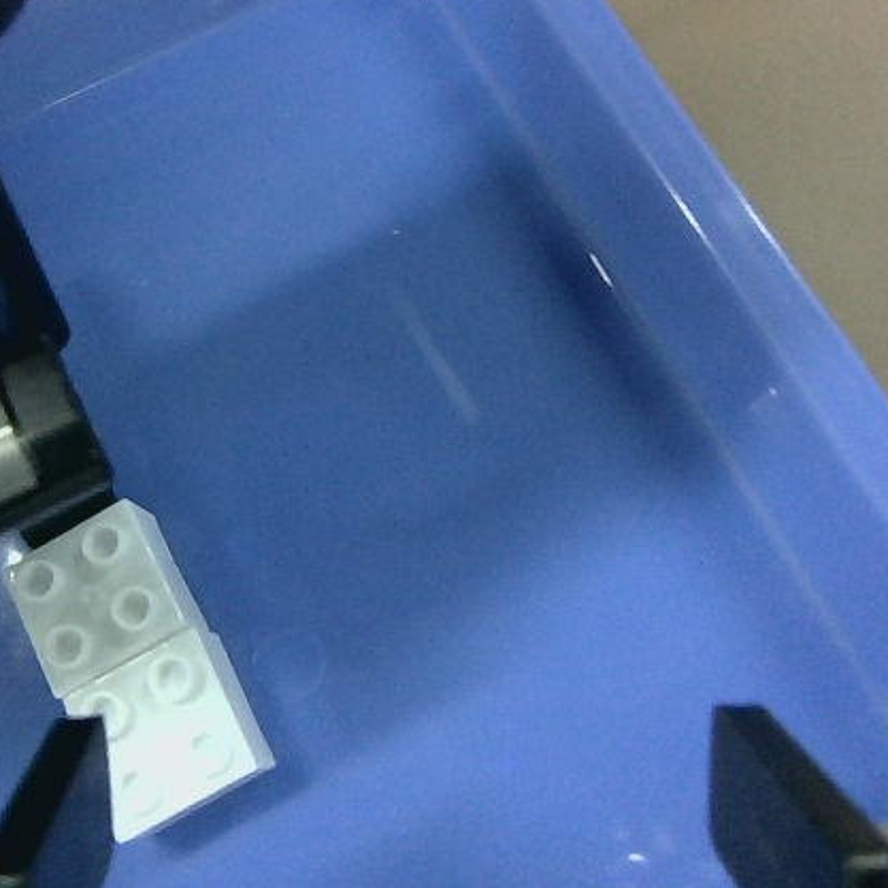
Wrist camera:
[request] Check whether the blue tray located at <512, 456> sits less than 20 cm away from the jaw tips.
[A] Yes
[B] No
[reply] A
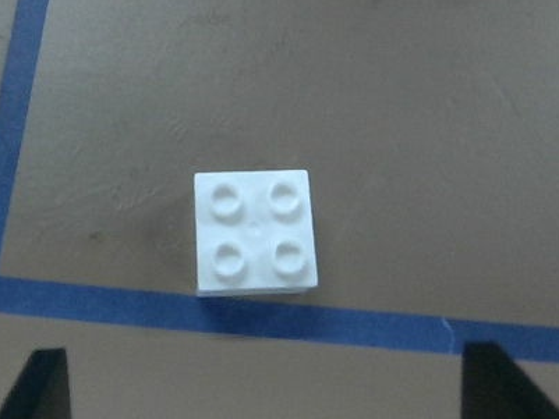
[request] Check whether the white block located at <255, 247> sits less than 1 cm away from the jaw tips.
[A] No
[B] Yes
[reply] A
